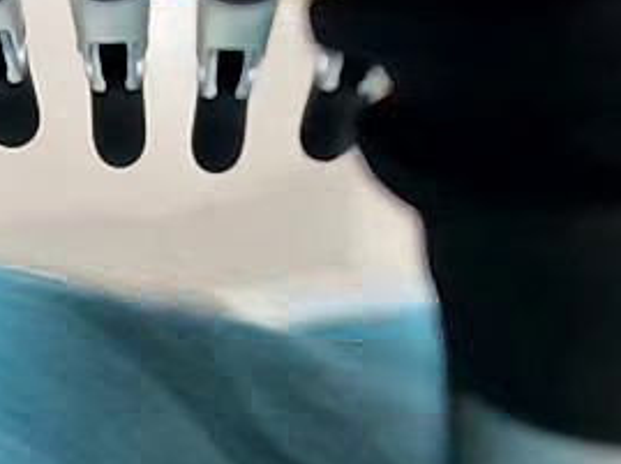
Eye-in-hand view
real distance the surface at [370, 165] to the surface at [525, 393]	2.9 centimeters
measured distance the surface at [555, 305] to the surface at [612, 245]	0.9 centimeters
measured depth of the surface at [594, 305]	6.5 centimeters
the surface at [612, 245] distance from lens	6.0 centimeters
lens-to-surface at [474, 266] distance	6.8 centimeters
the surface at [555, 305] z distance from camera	6.6 centimeters
